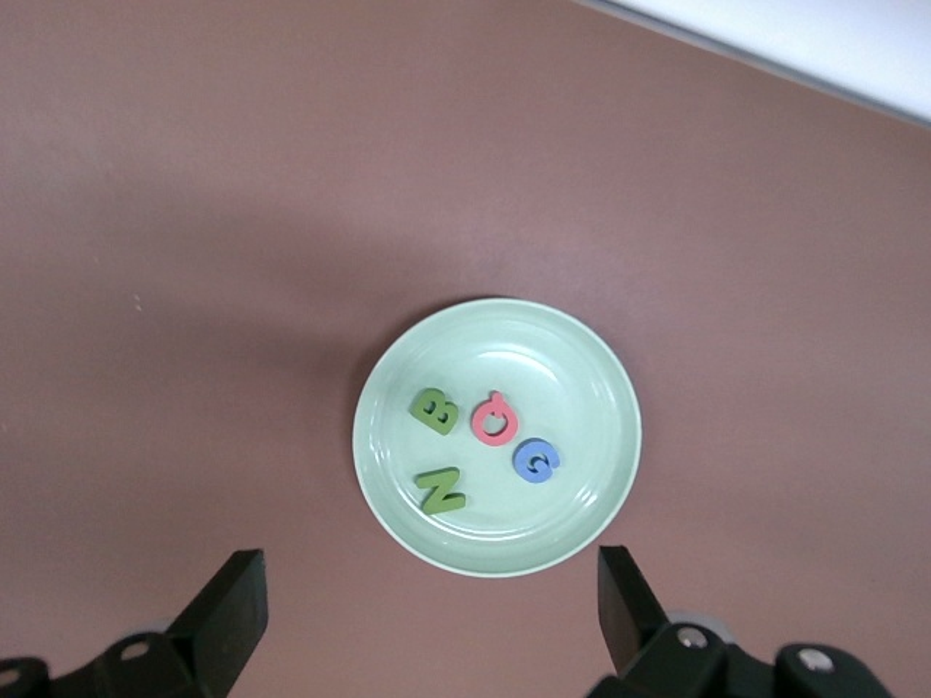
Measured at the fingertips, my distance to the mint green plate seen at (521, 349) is 24.4 centimeters.
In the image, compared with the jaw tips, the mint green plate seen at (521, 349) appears higher.
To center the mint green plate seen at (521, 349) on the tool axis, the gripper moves 5.0 centimeters right and 3.4 centimeters up.
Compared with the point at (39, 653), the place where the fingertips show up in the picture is higher.
